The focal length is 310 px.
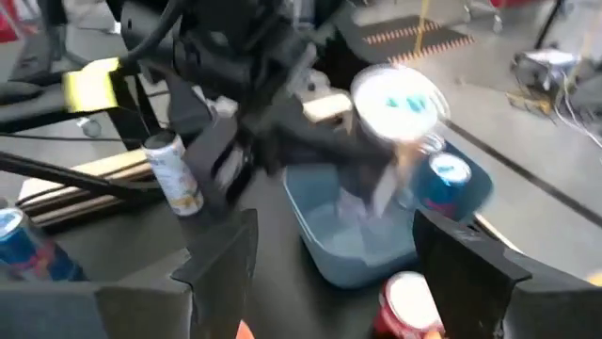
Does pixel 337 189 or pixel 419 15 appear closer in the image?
pixel 337 189

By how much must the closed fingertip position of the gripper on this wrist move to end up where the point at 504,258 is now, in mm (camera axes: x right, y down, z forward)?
(35, 1, -40)

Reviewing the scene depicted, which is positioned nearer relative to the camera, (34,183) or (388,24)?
(34,183)

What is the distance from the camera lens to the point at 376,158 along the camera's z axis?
0.162 m

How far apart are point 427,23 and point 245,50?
436.9 cm

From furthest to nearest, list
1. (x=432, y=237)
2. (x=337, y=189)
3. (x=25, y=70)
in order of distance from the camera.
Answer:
(x=25, y=70)
(x=337, y=189)
(x=432, y=237)

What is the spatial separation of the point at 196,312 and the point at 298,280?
1.343 ft

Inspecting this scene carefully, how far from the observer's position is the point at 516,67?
278.2 centimetres

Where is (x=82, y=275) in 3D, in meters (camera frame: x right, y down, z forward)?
(-0.341, 0.159, 0.460)

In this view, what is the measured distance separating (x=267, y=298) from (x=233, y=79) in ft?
1.129

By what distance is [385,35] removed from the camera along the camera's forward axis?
3.465 metres

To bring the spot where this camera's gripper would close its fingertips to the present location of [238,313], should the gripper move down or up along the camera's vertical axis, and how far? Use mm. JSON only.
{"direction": "down", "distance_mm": 23}

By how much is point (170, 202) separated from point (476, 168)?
1.585 feet

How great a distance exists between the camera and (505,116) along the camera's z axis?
2.315 m

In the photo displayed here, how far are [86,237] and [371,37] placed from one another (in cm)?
352.6

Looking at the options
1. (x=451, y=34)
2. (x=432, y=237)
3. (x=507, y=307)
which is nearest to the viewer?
(x=507, y=307)

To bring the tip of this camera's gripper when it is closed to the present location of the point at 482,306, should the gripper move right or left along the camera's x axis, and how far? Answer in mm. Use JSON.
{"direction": "right", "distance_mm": 30}

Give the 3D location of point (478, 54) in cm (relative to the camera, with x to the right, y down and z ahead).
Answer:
(181.1, -122.3, 314.4)

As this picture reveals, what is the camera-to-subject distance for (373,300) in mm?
421

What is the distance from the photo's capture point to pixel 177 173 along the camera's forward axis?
474 millimetres

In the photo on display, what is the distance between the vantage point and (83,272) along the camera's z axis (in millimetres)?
464

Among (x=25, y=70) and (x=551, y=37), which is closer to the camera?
(x=25, y=70)

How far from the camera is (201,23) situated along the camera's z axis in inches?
6.84

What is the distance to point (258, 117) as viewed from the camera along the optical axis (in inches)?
6.27

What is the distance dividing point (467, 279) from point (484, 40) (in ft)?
13.563

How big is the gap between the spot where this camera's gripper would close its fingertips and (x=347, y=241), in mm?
397

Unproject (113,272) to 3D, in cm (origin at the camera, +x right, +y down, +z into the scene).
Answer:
(-29.5, 15.6, 46.3)
